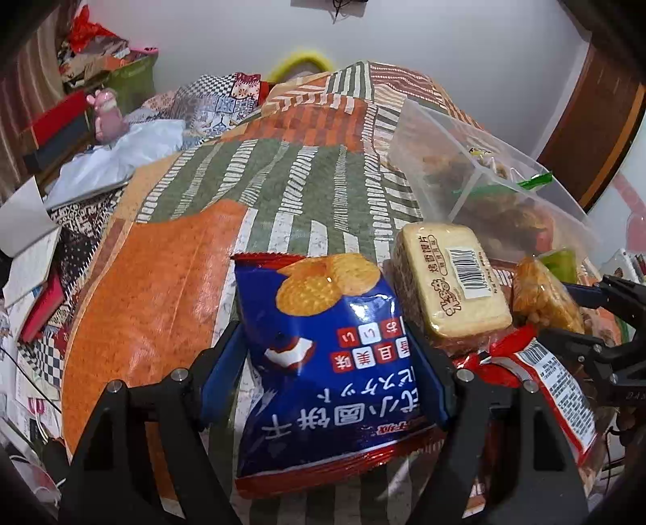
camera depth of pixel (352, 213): 0.189 m
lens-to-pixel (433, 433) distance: 0.073 m
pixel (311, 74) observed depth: 1.179 m
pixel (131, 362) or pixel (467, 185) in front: Pixel (131, 362)
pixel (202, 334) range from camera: 0.106 m
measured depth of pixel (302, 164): 0.205 m
